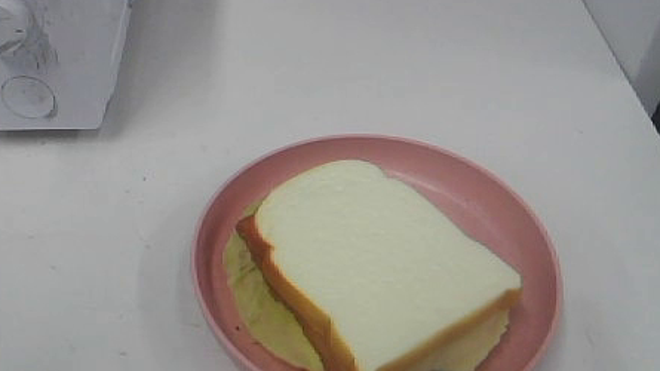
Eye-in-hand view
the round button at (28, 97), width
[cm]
~3.6 centimetres
